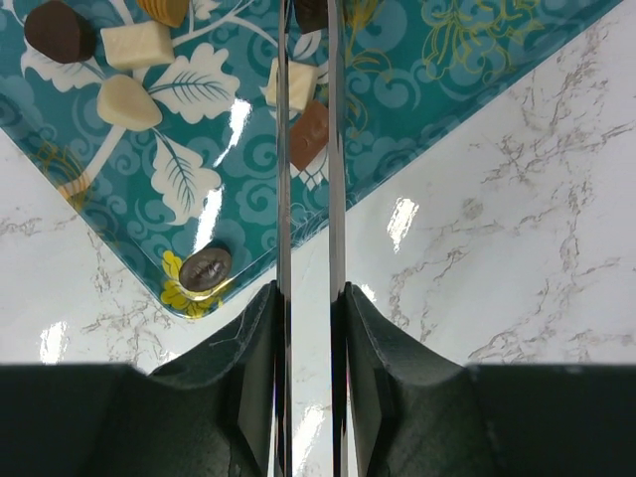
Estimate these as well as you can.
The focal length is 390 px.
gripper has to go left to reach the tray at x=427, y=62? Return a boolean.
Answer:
false
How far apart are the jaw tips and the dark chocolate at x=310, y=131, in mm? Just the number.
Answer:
104
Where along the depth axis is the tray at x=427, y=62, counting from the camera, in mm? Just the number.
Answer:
214
